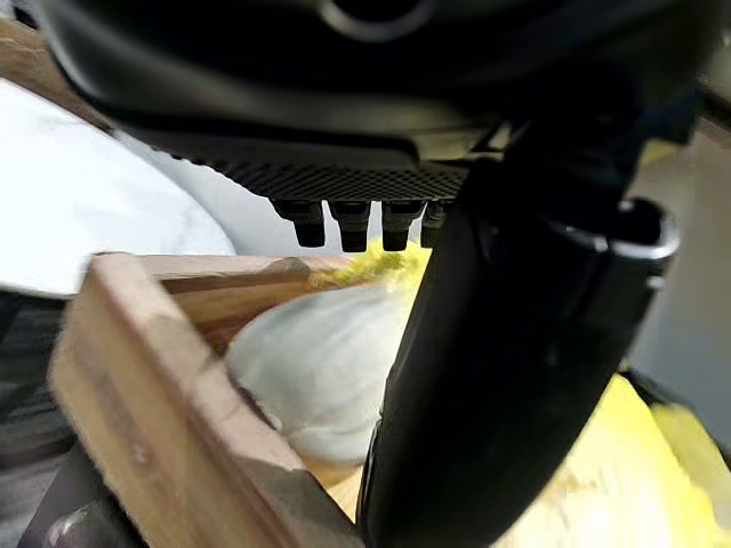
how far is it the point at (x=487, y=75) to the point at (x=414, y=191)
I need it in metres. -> 0.038 m or so.
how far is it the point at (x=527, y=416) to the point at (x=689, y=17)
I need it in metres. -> 0.052 m or so.
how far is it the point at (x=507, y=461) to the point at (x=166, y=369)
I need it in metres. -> 0.100 m or so.
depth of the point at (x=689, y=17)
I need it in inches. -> 1.4 in, roughly.
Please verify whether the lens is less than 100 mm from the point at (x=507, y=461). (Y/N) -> Y.
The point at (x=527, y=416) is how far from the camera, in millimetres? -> 50 mm, roughly.
